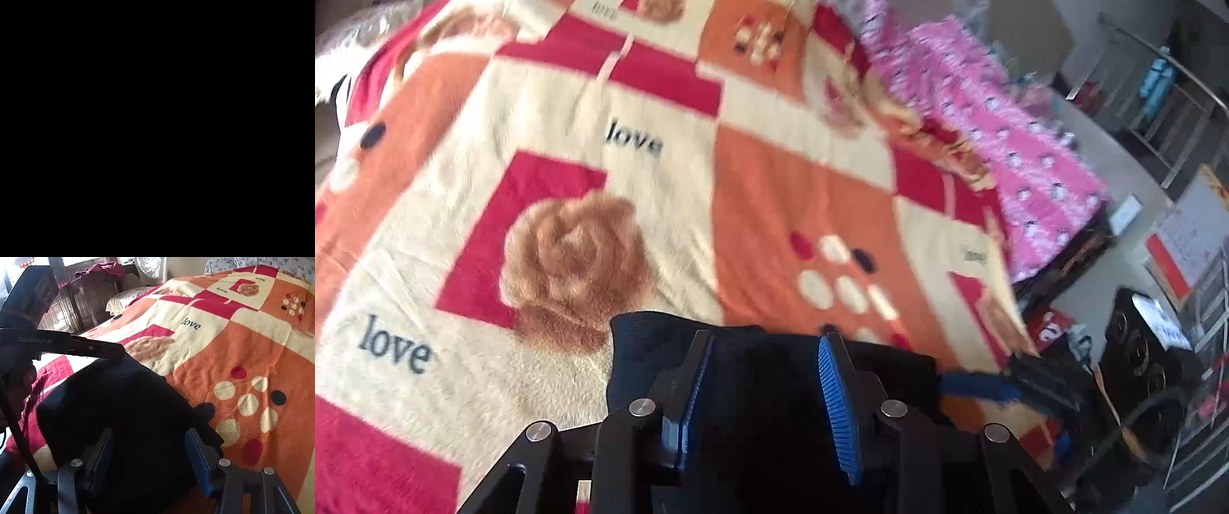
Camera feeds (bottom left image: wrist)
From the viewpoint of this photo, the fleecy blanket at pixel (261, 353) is 0.246 m away.
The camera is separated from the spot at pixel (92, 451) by 0.081 m.
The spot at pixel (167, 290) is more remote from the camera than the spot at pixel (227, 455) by 0.535 m.
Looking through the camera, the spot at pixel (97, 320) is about 1.595 m away.
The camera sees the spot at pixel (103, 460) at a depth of 0.081 m.
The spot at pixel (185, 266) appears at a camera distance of 1.287 m.
